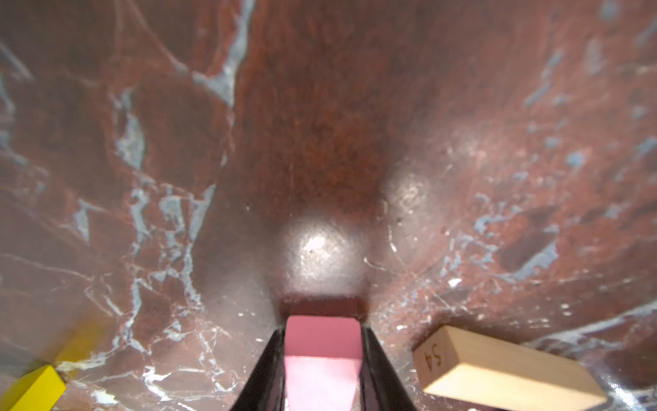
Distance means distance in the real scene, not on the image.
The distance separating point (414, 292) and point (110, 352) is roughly 0.149 m.
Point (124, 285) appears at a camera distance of 0.089 m.
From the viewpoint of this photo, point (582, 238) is 0.074 m away.
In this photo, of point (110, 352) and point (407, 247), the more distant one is point (110, 352).
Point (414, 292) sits 0.089 m from the camera.
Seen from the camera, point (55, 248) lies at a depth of 0.080 m.
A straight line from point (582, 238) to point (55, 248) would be 0.177 m long.
